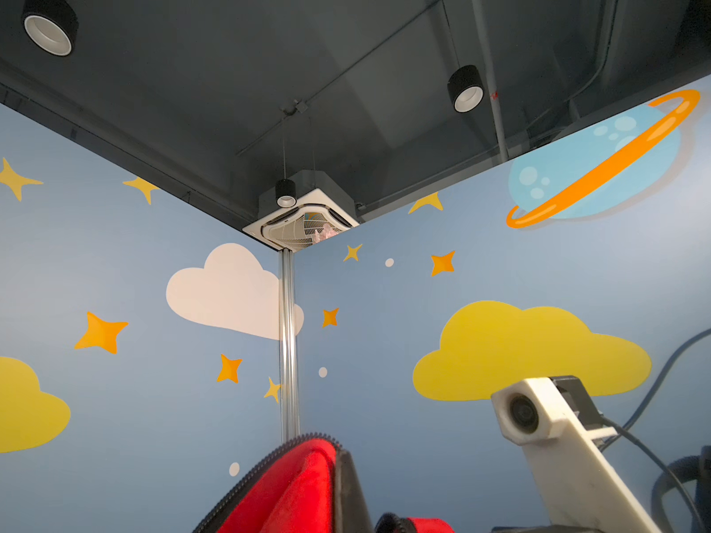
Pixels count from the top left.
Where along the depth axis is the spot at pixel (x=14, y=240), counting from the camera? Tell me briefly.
About 36.1cm.
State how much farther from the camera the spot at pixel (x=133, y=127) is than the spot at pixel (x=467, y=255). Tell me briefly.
Close to 129.7cm.
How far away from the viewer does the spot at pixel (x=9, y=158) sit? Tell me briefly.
The spot at pixel (x=9, y=158) sits about 38.1cm away.
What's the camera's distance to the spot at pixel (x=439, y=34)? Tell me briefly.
It's 182.9cm away.
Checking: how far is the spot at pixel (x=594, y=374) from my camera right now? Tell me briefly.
49.6cm, roughly.
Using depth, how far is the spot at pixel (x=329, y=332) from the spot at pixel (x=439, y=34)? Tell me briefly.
It's about 182.7cm.
